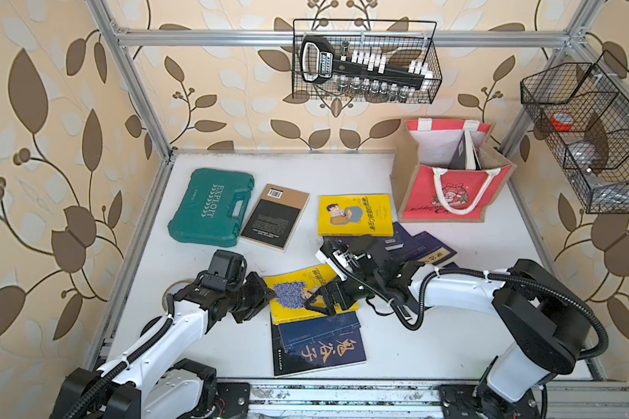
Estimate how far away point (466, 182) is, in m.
0.938
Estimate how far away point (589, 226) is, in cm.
88.3
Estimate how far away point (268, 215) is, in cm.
103.8
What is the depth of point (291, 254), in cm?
99.1
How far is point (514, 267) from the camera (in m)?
0.511
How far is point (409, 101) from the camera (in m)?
0.902
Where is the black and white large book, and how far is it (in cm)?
(467, 157), 92.3 cm
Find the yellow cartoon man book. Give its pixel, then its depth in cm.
(339, 215), 102.4 cm
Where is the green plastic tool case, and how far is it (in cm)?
(211, 210), 100.8 cm
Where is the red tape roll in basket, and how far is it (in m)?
(562, 122), 0.813 m
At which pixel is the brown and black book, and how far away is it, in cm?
(272, 223), 102.3 cm
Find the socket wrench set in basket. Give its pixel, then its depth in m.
(358, 75), 0.872 m
